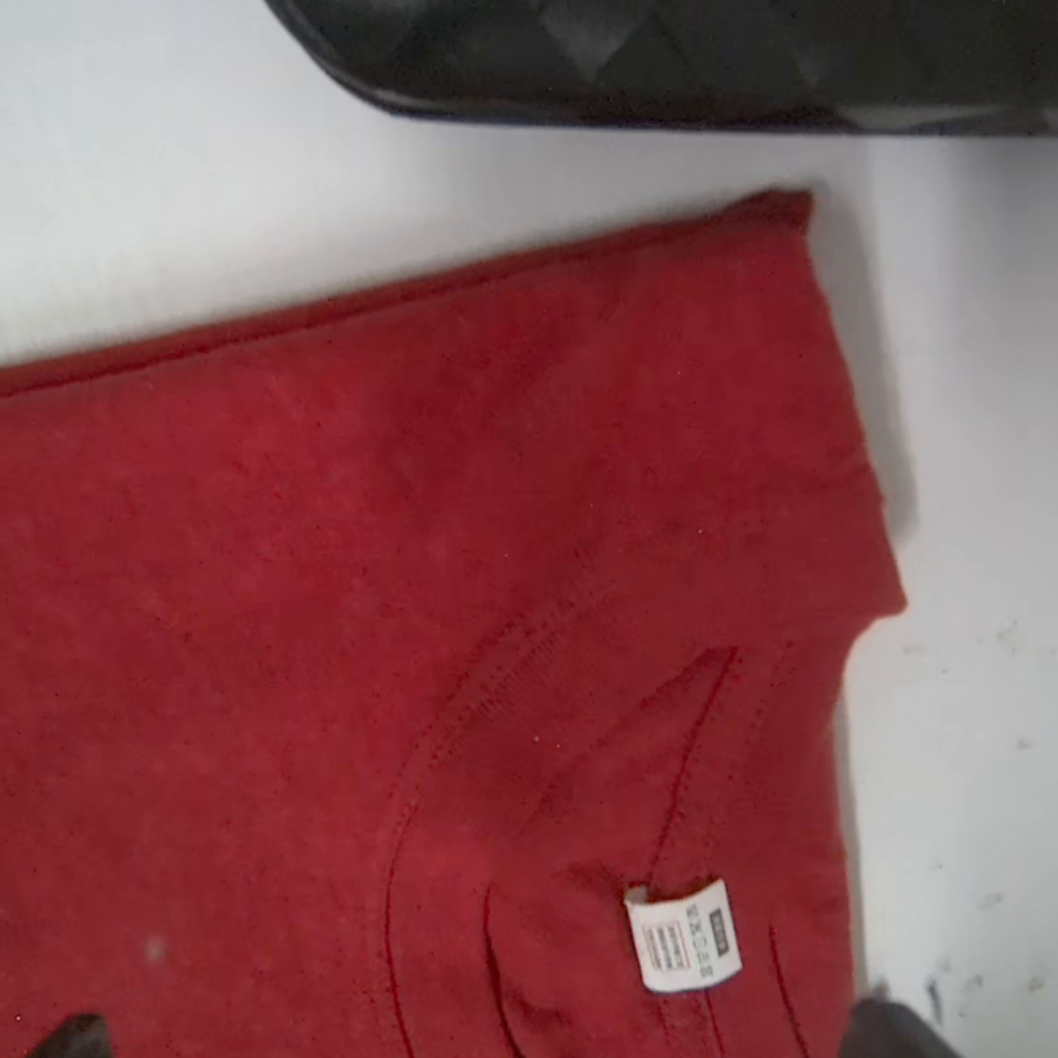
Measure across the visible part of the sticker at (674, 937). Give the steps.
Physical size ≈ 2.0 cm
Opposite edges: (636, 946), (732, 926)
Size in the image = √((732 - 636)² + (946 - 926)²) = 98 px
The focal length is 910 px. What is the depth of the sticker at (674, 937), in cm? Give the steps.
Distance = focal length × physical size / size in the image = 910 × 2.0 / 98 = 18.6 cm
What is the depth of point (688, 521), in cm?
14.9
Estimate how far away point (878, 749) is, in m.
0.183
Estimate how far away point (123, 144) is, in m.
0.141
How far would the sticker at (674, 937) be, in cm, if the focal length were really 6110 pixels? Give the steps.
Distance = focal length × physical size / size in the image = 6110 × 2.0 / 98 = 124.7 cm
